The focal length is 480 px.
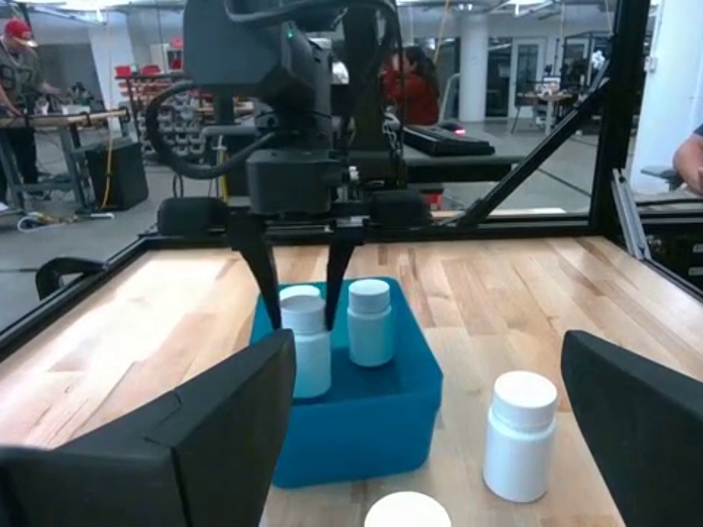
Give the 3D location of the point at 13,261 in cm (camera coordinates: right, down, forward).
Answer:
(-212.0, -1.2, 313.6)

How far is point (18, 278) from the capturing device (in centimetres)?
286.7

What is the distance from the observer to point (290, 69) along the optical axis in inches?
9.79

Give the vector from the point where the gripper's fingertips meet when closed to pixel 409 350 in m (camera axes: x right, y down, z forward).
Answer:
(0.033, 0.056, 0.304)

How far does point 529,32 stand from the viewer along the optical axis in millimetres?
3983

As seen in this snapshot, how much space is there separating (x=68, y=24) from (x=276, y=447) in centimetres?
535.4

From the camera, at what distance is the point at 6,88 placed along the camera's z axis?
3716 mm

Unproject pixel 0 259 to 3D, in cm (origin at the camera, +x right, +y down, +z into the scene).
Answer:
(-222.3, -2.1, 317.1)

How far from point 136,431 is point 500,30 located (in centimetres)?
457.6

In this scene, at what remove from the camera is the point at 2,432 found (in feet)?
1.281

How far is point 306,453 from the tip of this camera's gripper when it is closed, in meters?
0.212

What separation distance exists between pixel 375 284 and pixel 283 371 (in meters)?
0.336

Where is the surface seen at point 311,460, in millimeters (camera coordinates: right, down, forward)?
(-24, 123, 295)

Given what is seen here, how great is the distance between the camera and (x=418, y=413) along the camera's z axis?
28.9 centimetres

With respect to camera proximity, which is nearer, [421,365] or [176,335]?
[421,365]

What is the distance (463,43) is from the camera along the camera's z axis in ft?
12.977

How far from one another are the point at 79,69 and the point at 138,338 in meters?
4.864

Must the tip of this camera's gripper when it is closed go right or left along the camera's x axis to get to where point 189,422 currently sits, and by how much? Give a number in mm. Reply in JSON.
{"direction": "left", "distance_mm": 41}

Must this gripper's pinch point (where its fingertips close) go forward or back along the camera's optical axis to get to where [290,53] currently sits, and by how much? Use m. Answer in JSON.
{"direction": "forward", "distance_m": 0.143}

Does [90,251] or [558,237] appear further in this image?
[90,251]

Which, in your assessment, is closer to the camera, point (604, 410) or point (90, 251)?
point (604, 410)

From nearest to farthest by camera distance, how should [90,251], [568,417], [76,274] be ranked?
[568,417] < [76,274] < [90,251]

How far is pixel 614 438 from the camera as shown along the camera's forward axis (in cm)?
8.2

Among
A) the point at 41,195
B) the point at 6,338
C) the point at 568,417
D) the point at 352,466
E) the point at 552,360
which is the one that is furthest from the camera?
the point at 41,195

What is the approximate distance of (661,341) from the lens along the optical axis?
0.452 m

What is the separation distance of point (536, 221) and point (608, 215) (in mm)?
114

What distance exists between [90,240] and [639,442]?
3832 millimetres
